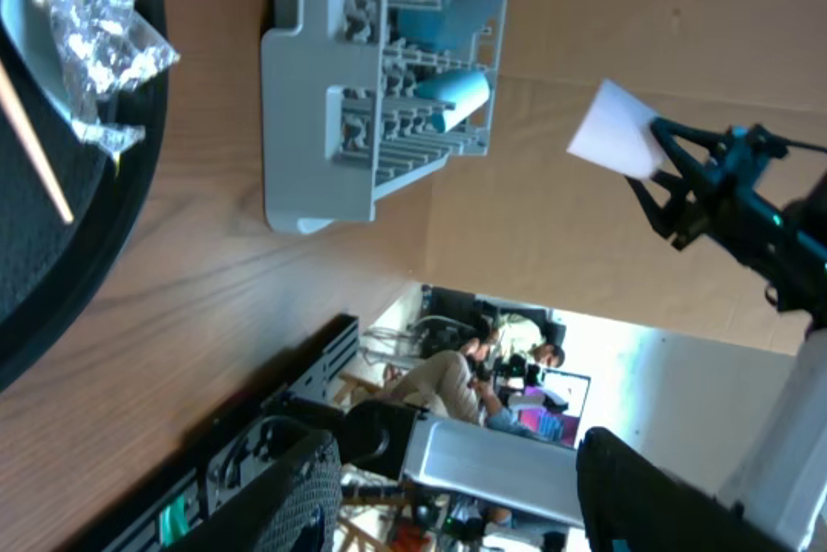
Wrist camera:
Relative to my gripper, is the round tray located at (39, 261) on the left or the right? Tell me briefly.
Answer: left
How far must the jaws travel forward to reach the level of the round tray located at (39, 261)? Tell me briefly.
Answer: 16.1 cm along the approach axis.
